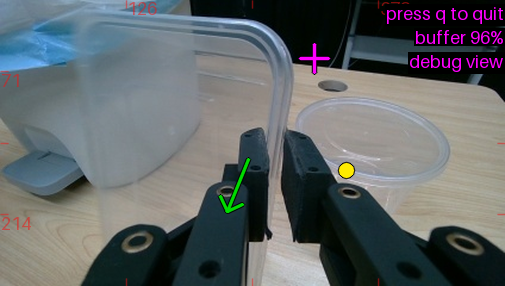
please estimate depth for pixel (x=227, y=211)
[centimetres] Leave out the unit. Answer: 6
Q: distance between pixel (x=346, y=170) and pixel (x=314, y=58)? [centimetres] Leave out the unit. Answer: 203
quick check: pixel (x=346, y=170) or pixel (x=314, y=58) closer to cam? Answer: pixel (x=346, y=170)
